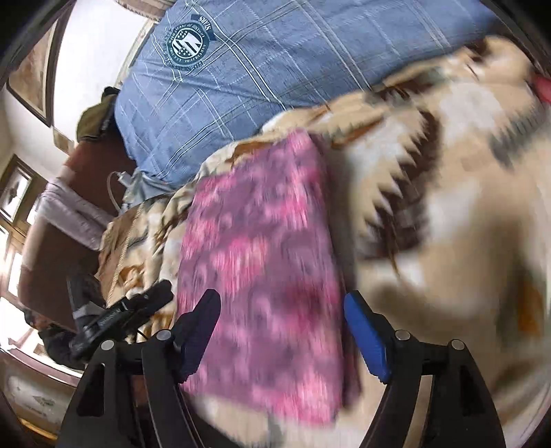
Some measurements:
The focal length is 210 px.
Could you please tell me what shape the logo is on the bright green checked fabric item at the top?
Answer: The checked fabric item at the top is actually blue rather than green, and its logo is round.
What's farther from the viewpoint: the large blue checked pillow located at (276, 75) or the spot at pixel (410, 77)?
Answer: the large blue checked pillow located at (276, 75)
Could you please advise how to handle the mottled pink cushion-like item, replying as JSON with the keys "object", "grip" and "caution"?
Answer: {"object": "mottled pink cushion-like item", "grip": "pinch an edge or corner gently but firmly", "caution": "lift slowly and avoid catching the patterned fabric underneath"}
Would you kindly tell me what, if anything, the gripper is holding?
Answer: The gripper isn't holding anything; its dark fingers are open.
